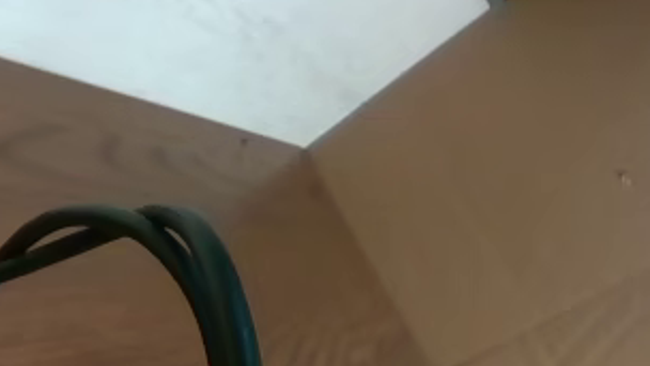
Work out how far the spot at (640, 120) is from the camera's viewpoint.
around 96.7 centimetres
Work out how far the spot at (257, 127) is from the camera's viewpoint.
around 99.0 centimetres
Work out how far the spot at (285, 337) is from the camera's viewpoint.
around 71.3 centimetres
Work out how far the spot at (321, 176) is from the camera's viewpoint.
around 114.3 centimetres
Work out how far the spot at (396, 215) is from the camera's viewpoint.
around 108.7 centimetres
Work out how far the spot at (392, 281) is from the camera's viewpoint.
around 108.0 centimetres
